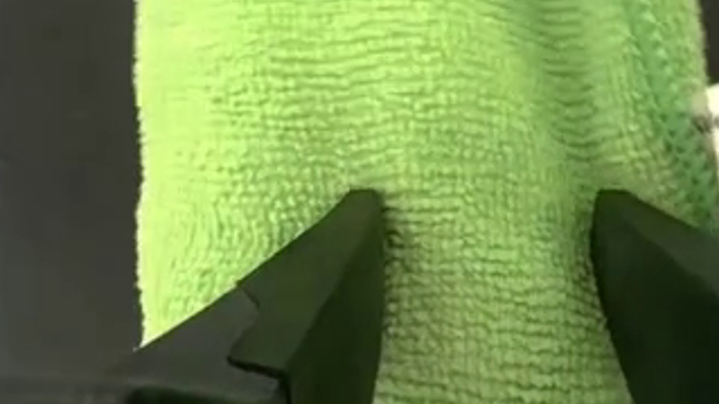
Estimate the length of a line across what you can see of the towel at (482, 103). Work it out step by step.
True size ~ 8.5 cm
Edge pixels: (138, 103), (702, 103)
Size in pixels = 702 - 138 = 564 px
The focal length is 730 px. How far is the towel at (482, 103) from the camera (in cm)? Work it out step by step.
Depth = focal length * true size / size in pixels = 730 * 8.5 / 564 = 11.0 cm
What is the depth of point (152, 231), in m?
0.107
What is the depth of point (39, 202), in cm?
14.8
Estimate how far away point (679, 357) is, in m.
0.080
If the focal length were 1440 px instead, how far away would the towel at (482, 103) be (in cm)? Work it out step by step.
Depth = focal length * true size / size in pixels = 1440 * 8.5 / 564 = 21.7 cm
